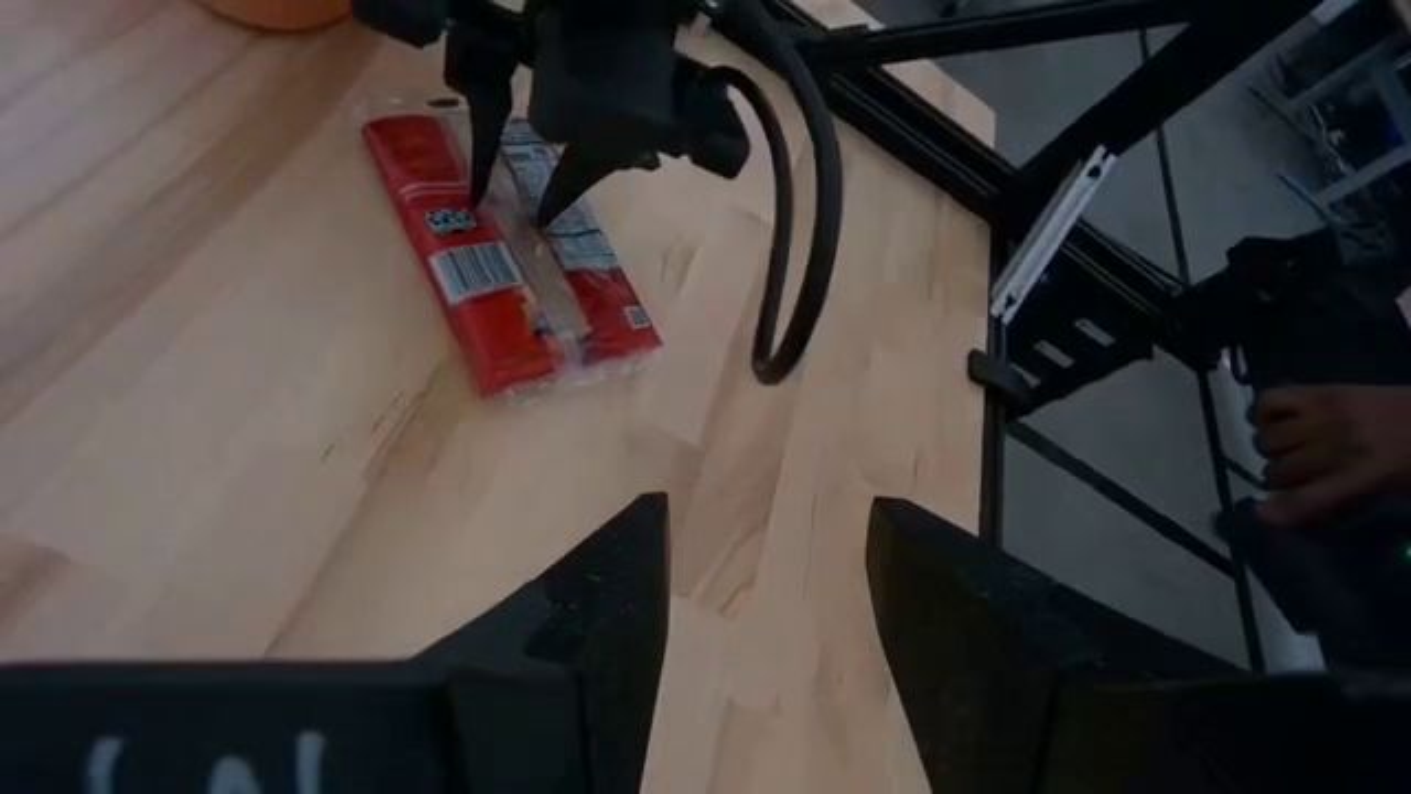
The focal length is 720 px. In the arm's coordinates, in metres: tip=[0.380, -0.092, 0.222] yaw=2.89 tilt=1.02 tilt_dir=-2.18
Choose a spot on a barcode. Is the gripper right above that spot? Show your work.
Barcode: pixel (472, 267)
Going straight down, the gripper lands at: (447, 731)
Gap right in the image ≈ -0.035 m, after correcting for the viewing angle (in raw pixels, the point is right of the landing spot)
Gap up in the image ≈ 0.204 m
Image right, in the arm's axes = (cos(yaw), sin(yaw)) = (cos(2.89), sin(2.89)) = (-0.969, 0.249)
Image up, in the arm's axes = (-sin(yaw), cos(yaw)) = (-0.249, -0.969)
Move = gap right * image right + gap up * image up = -0.035 * (-0.969, 0.249) + 0.204 * (-0.249, -0.969) = (-0.017, -0.206) m
Target = tip + move = (0.380, -0.092) + (-0.017, -0.206) = (0.363, -0.298) m
Distance to move = sqrt((-0.017)^2 + (-0.206)^2) = 0.207 m
Lined up (within 0.02 m)? 0.207 >= 0.02, so no
